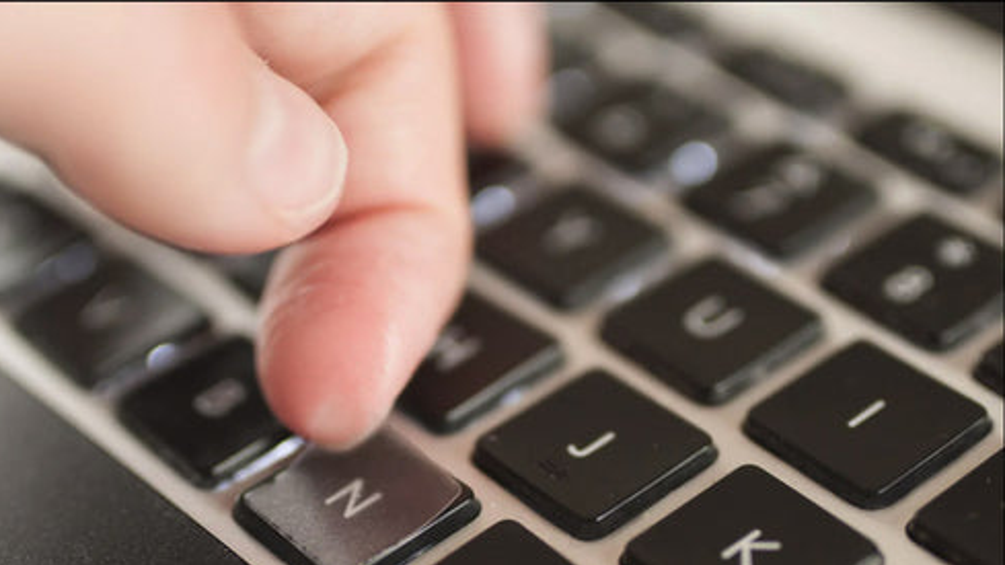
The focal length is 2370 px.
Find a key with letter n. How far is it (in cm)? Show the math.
Position in the image: (356, 512)
Endpoints: (245, 526), (471, 496)
Size in the image = sqrt((471 - 245)^2 + (526 - 496)^2) = 228 px
True size: about 1.9 cm
Distance from the camera = focal length * true size / size in the image = 2370 * 1.9 / 228 = 19.8 cm
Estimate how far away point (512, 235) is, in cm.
23.5
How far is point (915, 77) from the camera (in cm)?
25.0
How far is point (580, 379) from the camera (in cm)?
21.2
